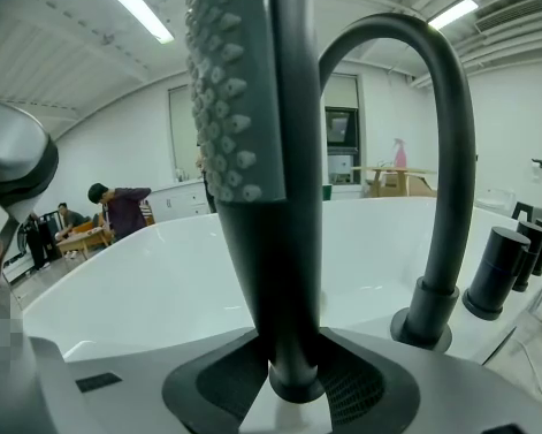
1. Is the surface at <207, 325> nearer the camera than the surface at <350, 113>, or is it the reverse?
the surface at <207, 325>
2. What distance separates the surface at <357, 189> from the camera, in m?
approx. 2.88 m
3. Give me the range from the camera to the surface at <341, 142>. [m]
approx. 2.86 m
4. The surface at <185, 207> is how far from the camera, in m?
approx. 2.47 m
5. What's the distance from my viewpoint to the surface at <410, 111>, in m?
approx. 2.44 m
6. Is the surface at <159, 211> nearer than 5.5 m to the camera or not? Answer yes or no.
yes
